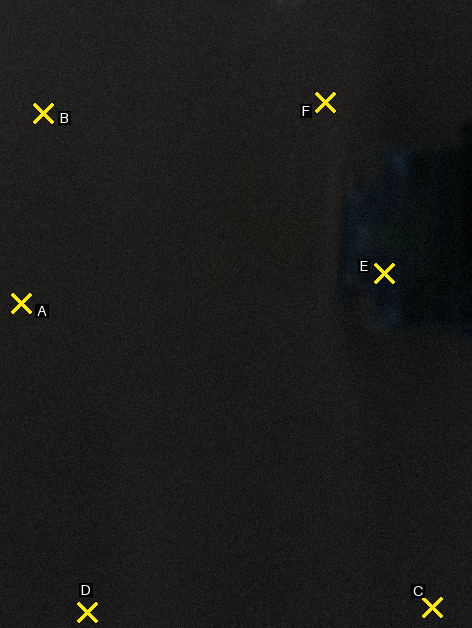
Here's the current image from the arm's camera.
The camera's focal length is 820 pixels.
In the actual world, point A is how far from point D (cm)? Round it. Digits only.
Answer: 6
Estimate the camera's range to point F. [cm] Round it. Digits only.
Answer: 17
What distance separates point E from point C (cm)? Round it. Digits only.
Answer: 8
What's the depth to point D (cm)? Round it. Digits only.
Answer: 16
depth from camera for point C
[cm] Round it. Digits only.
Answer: 19
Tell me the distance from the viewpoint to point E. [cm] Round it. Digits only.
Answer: 16
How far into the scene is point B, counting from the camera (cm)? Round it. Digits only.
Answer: 15
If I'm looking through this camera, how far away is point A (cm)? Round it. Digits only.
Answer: 15
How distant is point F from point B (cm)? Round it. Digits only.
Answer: 6
